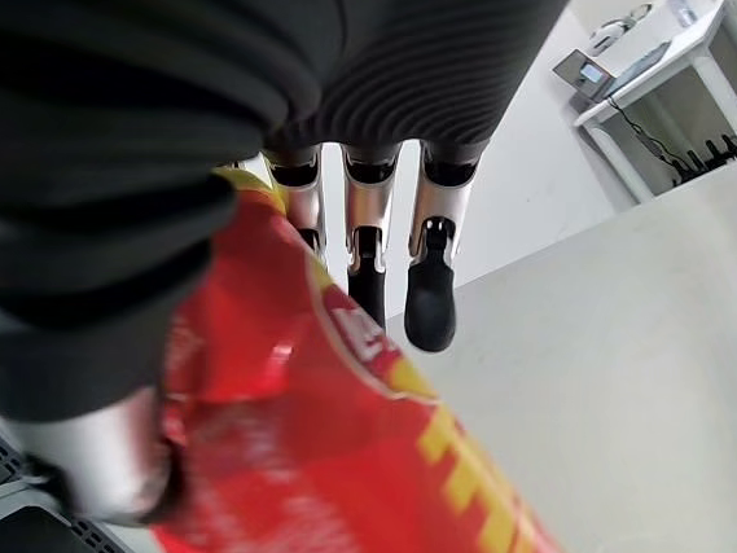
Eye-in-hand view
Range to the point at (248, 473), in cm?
7.4 centimeters
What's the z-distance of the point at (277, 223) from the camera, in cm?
8.9 centimeters
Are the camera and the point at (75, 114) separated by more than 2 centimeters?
yes
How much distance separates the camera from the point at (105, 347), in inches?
1.9 inches
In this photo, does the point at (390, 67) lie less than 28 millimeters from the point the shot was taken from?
no
